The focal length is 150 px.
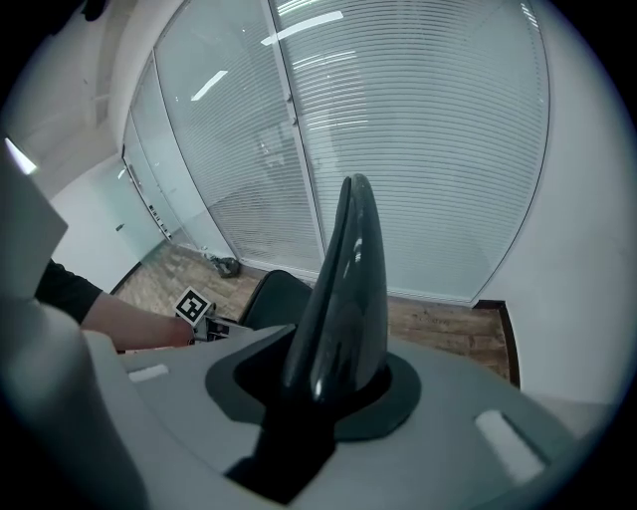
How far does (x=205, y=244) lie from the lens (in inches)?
68.26

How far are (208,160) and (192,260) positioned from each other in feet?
5.482

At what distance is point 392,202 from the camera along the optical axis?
63.5cm

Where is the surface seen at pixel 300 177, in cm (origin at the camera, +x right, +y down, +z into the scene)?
(-8.6, -39.2, 72.9)

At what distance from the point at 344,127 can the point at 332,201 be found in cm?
35.4

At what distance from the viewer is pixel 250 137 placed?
658 mm

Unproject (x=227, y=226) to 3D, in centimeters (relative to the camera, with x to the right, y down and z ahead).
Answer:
(-83.8, -25.2, 128.2)

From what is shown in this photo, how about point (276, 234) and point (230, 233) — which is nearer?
point (276, 234)

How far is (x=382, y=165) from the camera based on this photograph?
1.804 feet

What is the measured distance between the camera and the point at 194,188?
109.7cm

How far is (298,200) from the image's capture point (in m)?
0.831

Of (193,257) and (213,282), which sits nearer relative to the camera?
(213,282)

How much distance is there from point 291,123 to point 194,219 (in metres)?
1.609

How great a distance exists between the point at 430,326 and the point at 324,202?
3.317ft

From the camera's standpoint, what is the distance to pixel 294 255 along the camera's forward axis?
1191 mm

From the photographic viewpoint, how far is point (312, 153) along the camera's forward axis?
2.048 feet

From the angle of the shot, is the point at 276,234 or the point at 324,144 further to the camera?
the point at 276,234

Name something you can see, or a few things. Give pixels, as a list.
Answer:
- dark blade [343, 298]
